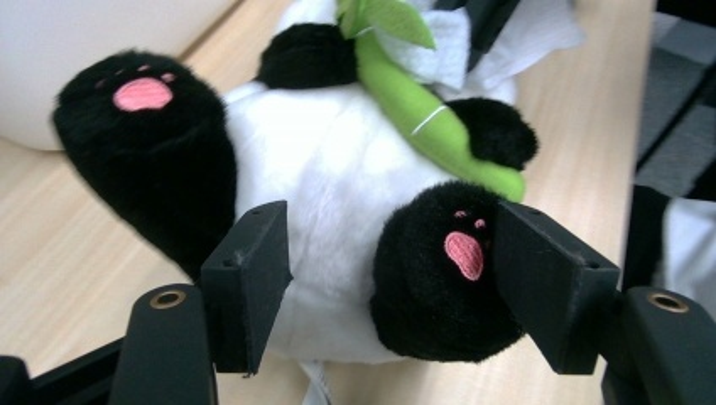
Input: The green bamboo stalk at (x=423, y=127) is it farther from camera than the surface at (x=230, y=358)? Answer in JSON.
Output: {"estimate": true}
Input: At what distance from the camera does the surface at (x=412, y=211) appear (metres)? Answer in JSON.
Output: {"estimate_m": 0.095}
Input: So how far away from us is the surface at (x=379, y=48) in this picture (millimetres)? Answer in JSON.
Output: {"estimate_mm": 141}
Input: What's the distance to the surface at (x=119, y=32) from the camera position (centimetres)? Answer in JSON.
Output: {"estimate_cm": 23.5}
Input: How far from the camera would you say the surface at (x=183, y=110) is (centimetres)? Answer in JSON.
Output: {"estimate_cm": 10.5}
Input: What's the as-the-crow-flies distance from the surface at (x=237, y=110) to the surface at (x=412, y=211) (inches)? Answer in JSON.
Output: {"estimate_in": 3.1}
